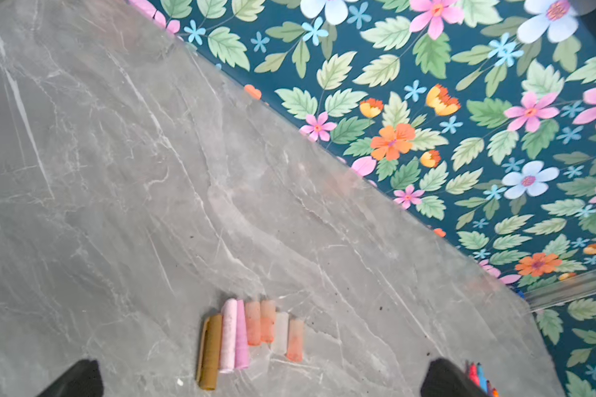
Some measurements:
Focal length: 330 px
Question for the scene: gripper goes 40 centimeters ahead in its facing direction — is the loose pen caps @ (251, 335) still beyond it? (Y/N) -> N
What's the horizontal offset of the loose pen caps @ (251, 335) from the tool tip in this view? Answer in cm. -> 1.0 centimeters to the left
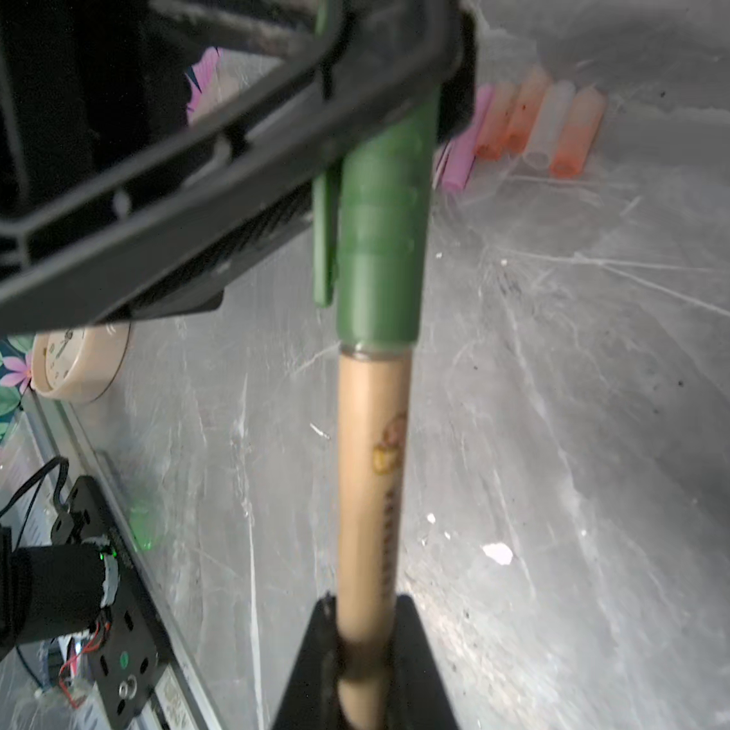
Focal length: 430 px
Question for the scene: gripper goes 30 centimeters ahead in its facing direction — is the loose caps @ (543, 131) still beyond it? (Y/N) -> N
What's the horizontal offset of the loose caps @ (543, 131) from the tool tip in this view? Answer in cm. -> 9.6 centimeters to the right
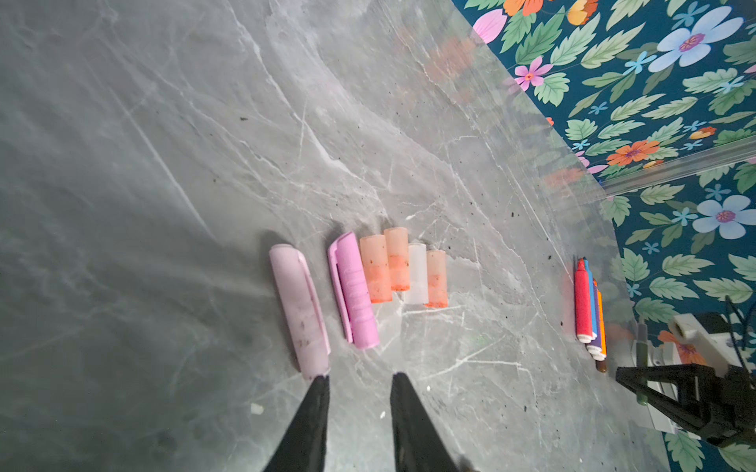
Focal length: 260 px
Question for the scene: gripper goes 7 centimeters ahead in its facing direction — is the pale pink cap @ (300, 310) still beyond it? (Y/N) -> N
What's the horizontal offset of the pale pink cap @ (300, 310) from the tool tip in this view? Answer in cm. -> 2.8 centimeters to the left
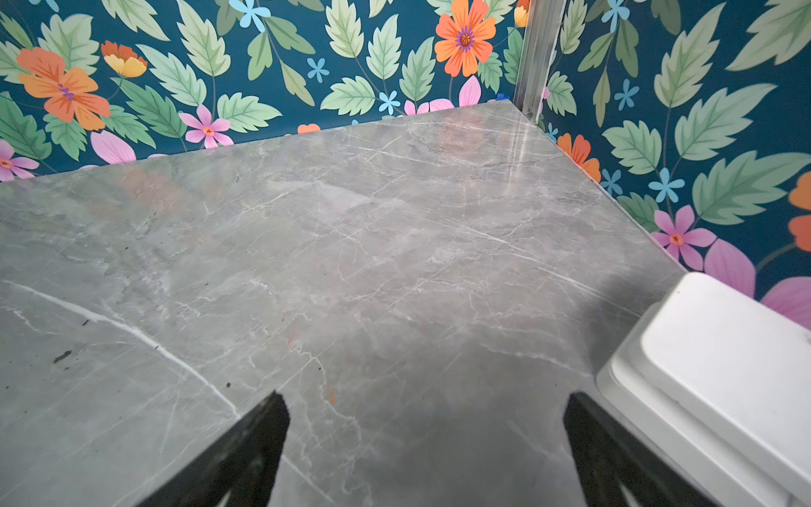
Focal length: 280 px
Question for the scene: gripper goes 6 centimeters ahead in its facing direction — is the white lidded box @ (723, 372) still beyond it? (Y/N) -> N
What's the horizontal offset of the white lidded box @ (723, 372) from the tool tip in this view? Answer in cm. -> 13.2 centimeters to the right
